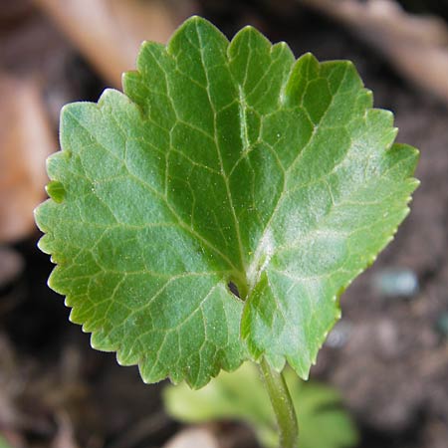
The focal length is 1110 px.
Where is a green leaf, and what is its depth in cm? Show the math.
Location: (221, 205)
Edge pixels: (72, 313), (370, 95)
Size in the image = sqrt((370 - 72)^2 + (313 - 95)^2) = 369 px
Actual size ≈ 3.9 cm
Depth = focal length * actual size / size in the image = 1110 * 3.9 / 369 = 11.7 cm
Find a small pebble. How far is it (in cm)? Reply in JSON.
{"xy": [395, 283], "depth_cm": 17.9}
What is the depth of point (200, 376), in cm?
11.7
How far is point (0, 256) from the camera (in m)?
0.19
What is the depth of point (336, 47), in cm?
20.6
